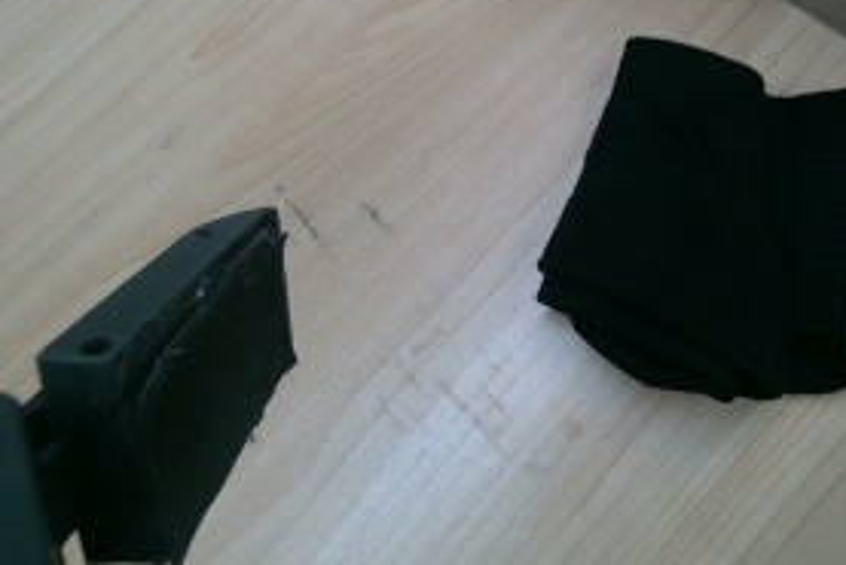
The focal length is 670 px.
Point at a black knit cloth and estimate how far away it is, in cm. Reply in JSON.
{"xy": [700, 258], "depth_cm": 18.5}
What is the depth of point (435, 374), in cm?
21.8
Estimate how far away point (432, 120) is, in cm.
25.2
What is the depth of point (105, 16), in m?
0.305
